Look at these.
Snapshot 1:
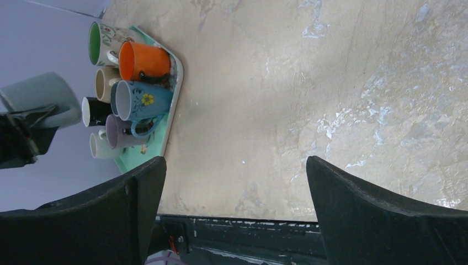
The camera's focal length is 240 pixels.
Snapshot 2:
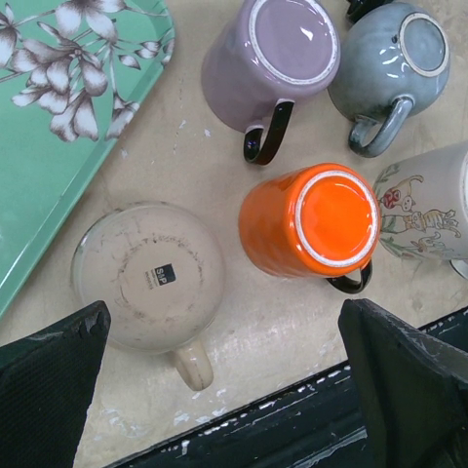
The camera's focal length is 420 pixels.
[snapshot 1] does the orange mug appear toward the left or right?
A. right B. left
B. left
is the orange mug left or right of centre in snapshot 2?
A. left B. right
B. right
